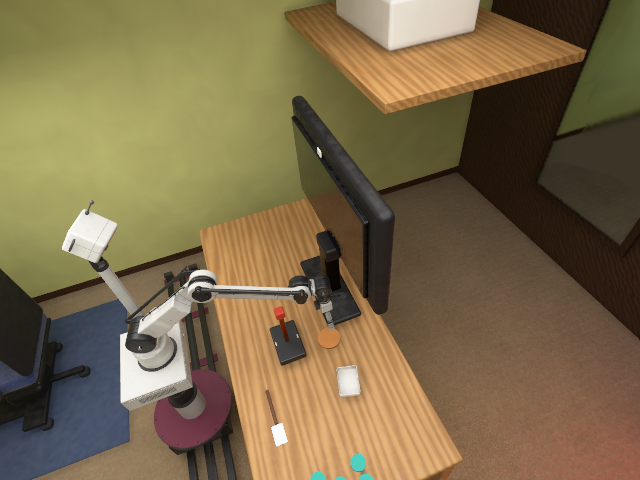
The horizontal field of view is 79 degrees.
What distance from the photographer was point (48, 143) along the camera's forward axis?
2.564 meters

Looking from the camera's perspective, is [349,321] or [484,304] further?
[484,304]

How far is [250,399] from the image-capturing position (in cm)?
186.7

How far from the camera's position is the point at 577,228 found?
2.912 metres

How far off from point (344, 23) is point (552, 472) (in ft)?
9.331

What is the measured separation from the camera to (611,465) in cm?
220.6

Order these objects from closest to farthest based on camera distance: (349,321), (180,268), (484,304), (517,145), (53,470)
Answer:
(349,321), (53,470), (484,304), (517,145), (180,268)

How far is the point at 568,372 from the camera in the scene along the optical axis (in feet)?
8.492

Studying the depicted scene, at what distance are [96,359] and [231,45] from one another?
97.20 inches

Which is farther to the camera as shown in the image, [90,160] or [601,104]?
[90,160]

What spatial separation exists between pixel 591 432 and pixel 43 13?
3.946 m

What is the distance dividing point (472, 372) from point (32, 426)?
9.598 ft

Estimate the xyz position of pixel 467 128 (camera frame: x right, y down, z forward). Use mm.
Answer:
(1430, -1081, 3772)

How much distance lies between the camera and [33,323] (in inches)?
97.40

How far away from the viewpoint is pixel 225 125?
291.0 cm

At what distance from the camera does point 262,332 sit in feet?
6.947

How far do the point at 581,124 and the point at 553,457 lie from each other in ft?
6.890

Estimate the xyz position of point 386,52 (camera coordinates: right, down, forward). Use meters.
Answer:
(0.331, -0.934, 1.939)

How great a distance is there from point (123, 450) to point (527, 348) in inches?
109.35

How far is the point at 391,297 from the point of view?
122.74 inches

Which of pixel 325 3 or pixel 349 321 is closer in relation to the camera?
pixel 349 321

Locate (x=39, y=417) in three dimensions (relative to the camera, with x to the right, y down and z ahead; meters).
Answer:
(-1.851, 1.171, 2.568)

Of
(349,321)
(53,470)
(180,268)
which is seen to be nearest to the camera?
(349,321)
